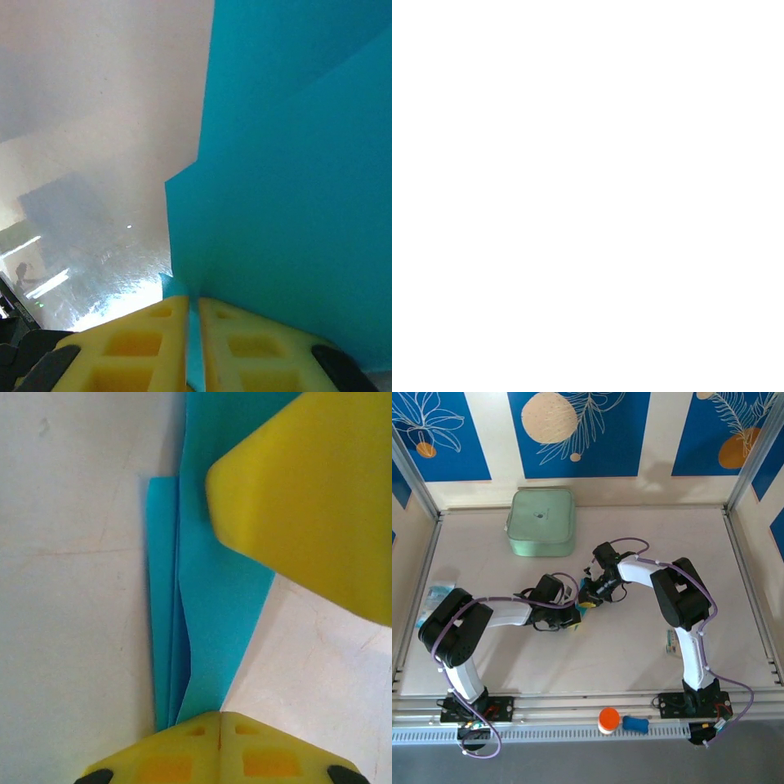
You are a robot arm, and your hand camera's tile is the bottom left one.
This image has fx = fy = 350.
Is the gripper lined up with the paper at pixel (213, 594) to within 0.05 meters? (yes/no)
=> Yes
